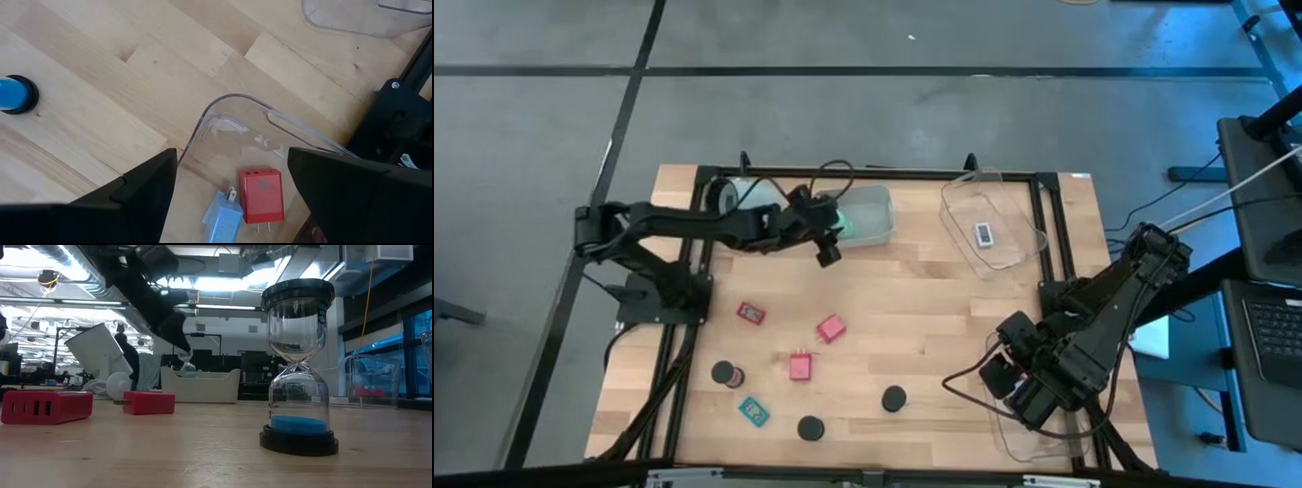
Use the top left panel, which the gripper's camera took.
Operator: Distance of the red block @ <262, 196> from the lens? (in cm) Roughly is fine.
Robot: 25 cm from the camera.
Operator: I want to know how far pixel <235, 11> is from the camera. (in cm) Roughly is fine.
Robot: Looks like 28 cm.
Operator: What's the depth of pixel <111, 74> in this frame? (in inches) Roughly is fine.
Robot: Close to 11 in.
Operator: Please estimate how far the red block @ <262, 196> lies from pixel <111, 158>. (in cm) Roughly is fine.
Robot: My estimate is 19 cm.
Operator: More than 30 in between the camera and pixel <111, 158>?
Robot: no
